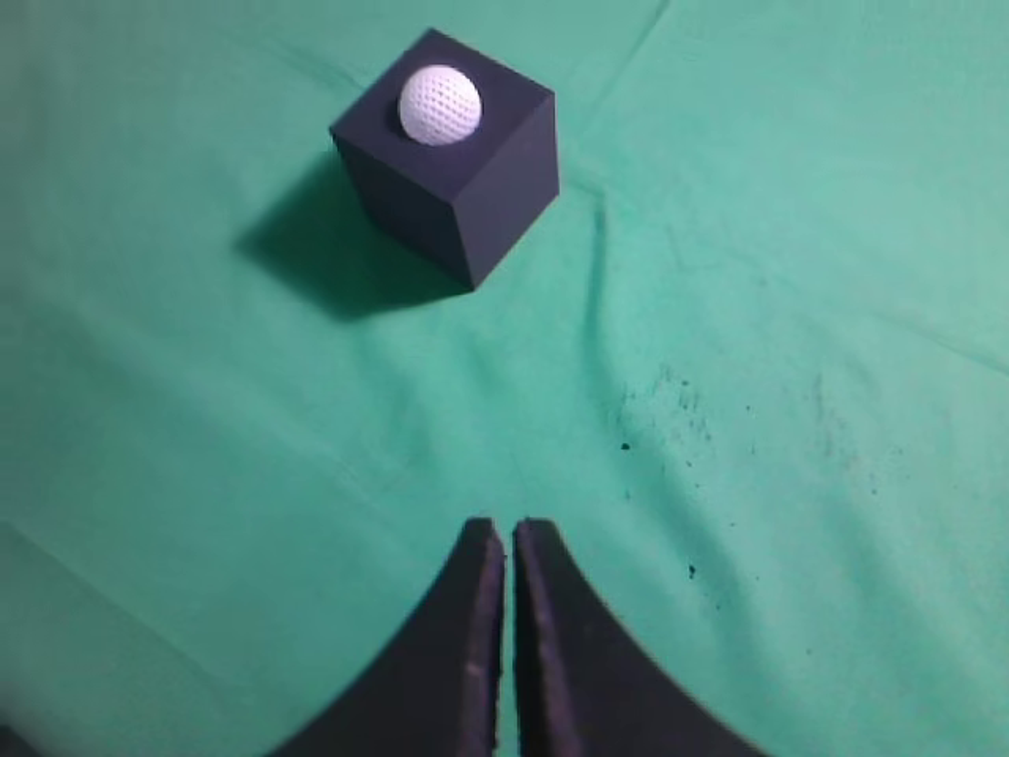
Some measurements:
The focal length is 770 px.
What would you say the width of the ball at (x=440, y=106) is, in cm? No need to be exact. About 4 centimeters
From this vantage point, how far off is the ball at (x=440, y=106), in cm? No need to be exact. About 36 centimeters
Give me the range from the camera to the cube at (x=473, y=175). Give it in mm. About 360 millimeters
